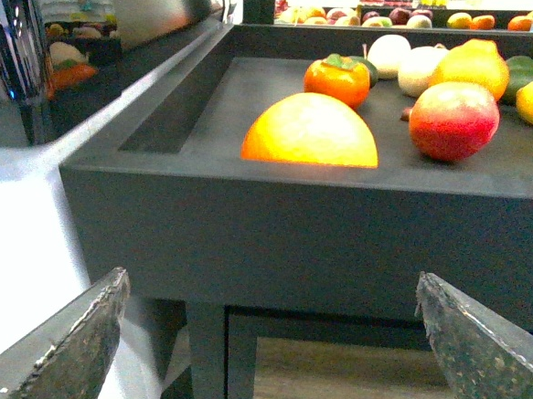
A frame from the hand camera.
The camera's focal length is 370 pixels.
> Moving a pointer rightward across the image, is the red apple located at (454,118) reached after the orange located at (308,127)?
yes
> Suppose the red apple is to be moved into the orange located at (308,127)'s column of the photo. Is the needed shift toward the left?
yes
